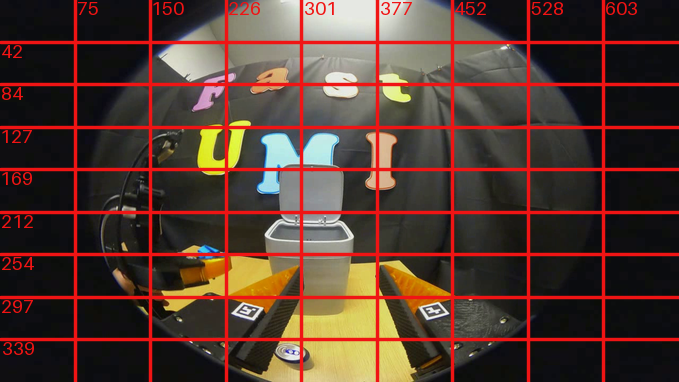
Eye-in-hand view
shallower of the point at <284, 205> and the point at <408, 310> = the point at <408, 310>
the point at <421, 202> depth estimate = 78.6cm
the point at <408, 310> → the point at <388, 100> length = 98.5cm
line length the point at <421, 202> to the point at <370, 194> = 27.5cm
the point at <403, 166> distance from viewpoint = 79.2cm
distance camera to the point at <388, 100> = 75.5cm
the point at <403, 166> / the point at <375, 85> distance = 55.9cm
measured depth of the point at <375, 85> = 75.0cm
